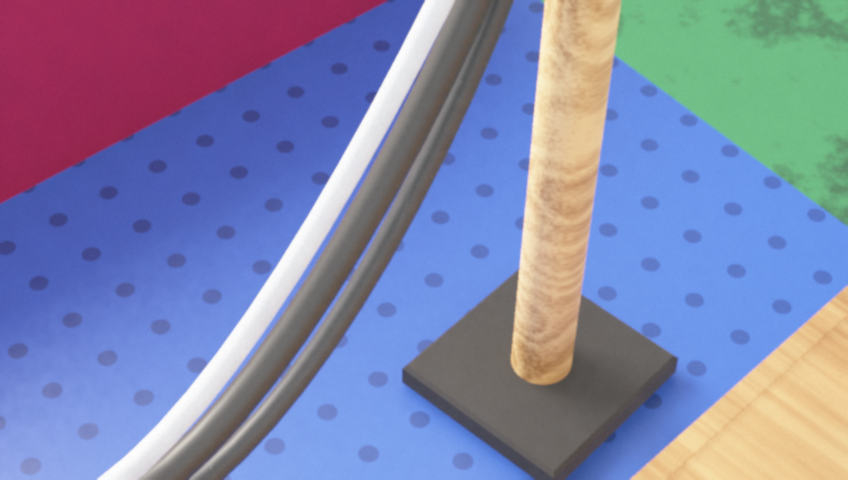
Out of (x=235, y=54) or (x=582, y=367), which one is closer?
(x=582, y=367)

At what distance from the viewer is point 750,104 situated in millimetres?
2138

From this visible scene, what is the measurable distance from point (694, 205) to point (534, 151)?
9.10 inches

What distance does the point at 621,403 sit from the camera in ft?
2.733

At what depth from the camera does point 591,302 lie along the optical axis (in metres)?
0.876

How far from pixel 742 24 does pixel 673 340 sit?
1428 millimetres

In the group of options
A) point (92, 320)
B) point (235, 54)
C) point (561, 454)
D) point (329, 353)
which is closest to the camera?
point (329, 353)

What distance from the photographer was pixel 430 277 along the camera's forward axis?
0.905 metres

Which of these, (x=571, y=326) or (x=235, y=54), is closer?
(x=571, y=326)

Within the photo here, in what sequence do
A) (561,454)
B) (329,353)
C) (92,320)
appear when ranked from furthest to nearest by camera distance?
(92,320), (561,454), (329,353)

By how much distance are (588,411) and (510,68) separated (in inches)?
10.34

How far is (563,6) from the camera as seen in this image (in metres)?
0.669

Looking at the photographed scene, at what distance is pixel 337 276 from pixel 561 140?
0.135 m

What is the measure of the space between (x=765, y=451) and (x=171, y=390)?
364 millimetres

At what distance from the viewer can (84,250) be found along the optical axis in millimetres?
912

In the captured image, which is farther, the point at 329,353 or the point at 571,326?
the point at 571,326

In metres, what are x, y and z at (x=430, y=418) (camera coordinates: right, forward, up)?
(0.003, 0.843, -0.087)

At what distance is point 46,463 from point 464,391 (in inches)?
7.93

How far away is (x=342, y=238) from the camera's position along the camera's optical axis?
2.076 feet

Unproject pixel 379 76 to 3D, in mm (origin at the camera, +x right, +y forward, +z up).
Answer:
(-26, 1009, 95)

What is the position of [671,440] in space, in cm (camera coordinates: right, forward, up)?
(12.0, 83.7, -9.7)

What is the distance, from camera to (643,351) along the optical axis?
855 mm

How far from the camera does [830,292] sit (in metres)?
0.904
